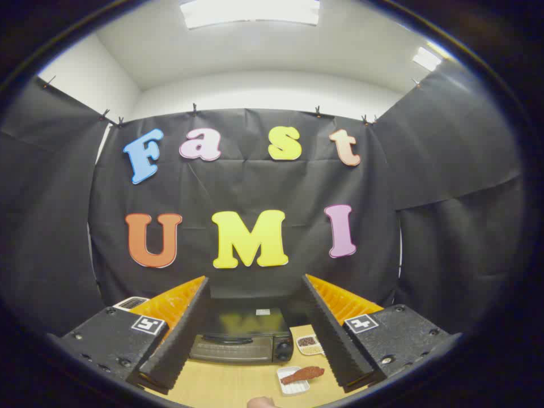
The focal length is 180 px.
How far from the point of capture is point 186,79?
1.375m

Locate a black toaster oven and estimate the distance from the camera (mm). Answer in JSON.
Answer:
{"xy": [243, 339], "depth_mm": 357}

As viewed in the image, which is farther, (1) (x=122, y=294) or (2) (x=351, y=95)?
(2) (x=351, y=95)

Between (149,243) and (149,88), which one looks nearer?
(149,243)

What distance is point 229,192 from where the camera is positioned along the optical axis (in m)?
0.841

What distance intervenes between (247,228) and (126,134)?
1038mm

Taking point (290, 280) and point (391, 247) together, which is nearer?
point (290, 280)

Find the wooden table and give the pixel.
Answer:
(222, 389)

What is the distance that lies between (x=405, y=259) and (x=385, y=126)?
3.242 feet

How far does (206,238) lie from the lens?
760mm

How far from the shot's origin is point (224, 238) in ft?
2.543

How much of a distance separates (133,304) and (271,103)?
1511 millimetres

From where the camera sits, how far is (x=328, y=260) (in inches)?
31.69

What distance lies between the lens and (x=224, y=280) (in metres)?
0.717

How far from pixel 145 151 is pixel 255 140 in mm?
637

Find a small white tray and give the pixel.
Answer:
(293, 381)

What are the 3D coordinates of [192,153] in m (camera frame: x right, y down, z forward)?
(-0.412, -0.309, 0.858)

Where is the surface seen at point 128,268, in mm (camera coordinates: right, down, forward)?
(-699, 369, 631)

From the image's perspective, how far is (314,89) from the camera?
1402 millimetres

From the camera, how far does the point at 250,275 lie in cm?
74.3
